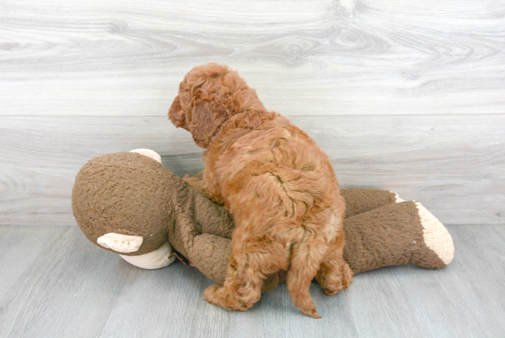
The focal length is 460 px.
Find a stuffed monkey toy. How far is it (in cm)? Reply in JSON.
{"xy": [205, 226], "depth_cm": 64.8}
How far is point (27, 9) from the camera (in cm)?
68.2
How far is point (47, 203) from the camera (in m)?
0.805
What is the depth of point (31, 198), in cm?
80.0
